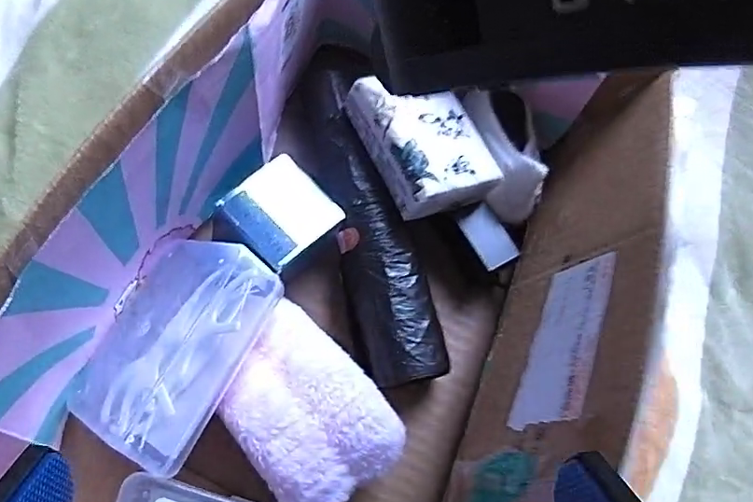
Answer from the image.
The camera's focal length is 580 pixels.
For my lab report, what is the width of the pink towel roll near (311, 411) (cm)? 6.3 cm.
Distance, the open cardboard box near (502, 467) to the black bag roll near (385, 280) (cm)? 8.7 cm.
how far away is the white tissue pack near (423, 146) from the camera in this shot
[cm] 22.5 cm.
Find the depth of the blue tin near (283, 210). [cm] 22.2 cm.
